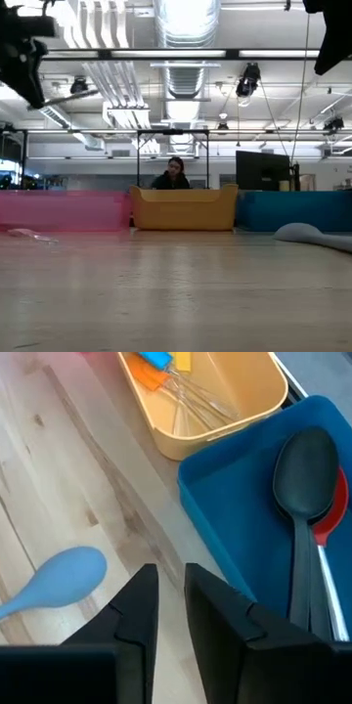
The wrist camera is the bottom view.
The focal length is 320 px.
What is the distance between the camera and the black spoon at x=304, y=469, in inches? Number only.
13.9

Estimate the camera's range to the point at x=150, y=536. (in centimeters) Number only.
35.9

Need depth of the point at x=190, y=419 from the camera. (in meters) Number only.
0.396

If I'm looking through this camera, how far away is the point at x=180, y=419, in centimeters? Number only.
39.5

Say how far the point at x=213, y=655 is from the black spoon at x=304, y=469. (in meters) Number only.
0.315

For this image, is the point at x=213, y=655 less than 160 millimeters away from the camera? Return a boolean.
True

